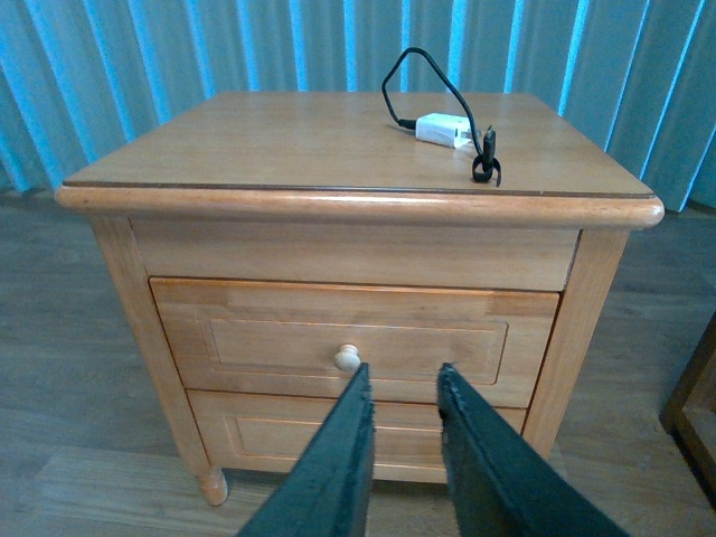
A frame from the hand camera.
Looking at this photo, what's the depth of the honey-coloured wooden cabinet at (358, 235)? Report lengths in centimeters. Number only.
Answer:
36.4
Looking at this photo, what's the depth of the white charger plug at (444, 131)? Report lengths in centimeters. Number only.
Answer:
42.8
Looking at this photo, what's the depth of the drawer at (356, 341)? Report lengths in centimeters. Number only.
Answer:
42.7
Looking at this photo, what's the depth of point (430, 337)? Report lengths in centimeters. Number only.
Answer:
41.5
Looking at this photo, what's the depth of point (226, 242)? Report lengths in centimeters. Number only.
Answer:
37.9
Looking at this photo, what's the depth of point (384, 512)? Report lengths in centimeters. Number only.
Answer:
63.1
